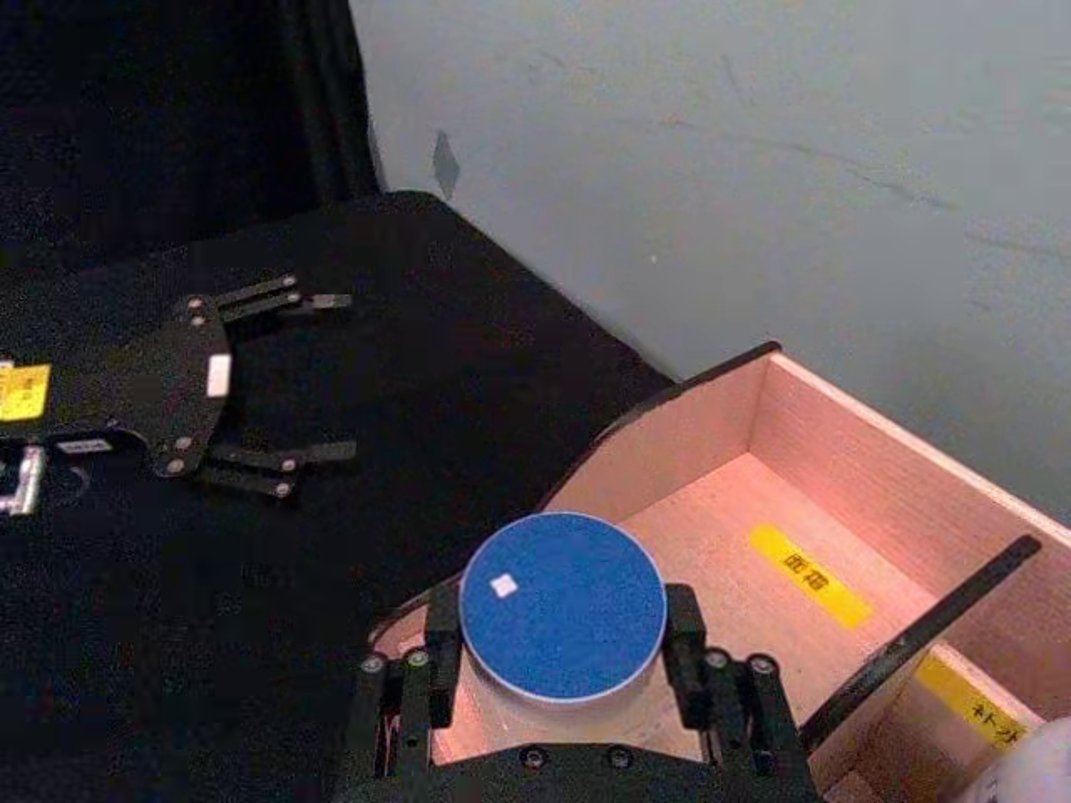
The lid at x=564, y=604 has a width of 5 cm.
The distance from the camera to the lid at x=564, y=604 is 15 cm.
